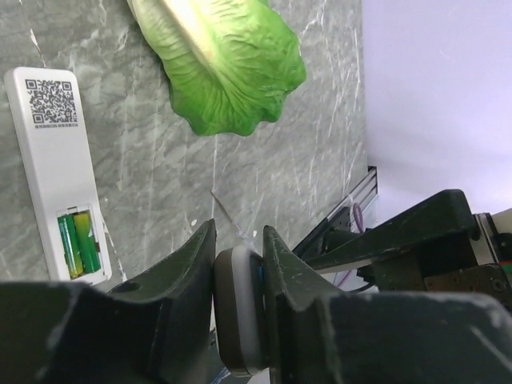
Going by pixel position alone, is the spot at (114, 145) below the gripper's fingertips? No.
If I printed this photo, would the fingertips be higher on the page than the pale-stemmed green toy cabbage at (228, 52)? No.
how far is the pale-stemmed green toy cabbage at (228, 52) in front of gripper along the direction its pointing 14.6 cm.
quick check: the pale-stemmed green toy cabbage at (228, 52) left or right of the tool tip Left.
